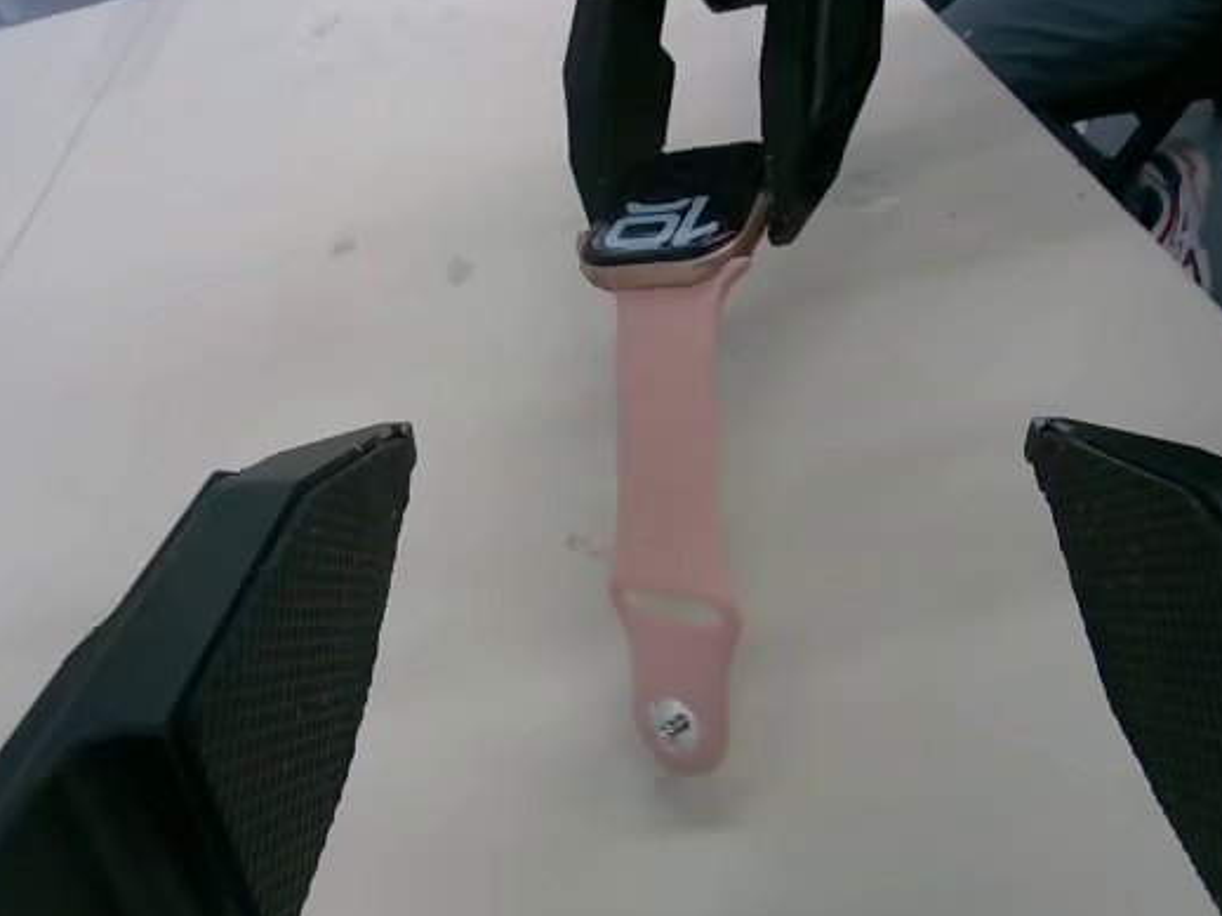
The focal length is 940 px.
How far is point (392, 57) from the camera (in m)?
0.450
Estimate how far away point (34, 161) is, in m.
0.450
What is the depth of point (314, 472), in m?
0.078
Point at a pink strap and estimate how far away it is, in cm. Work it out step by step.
Location: (672, 587)
Opposite edges: (672, 771), (681, 288)
Size in pixels = sqrt((681 - 672)^2 + (771 - 288)^2) = 483 px
Real size: about 8.4 cm
Distance from the camera = focal length * real size / size in pixels = 940 * 8.4 / 483 = 16.3 cm
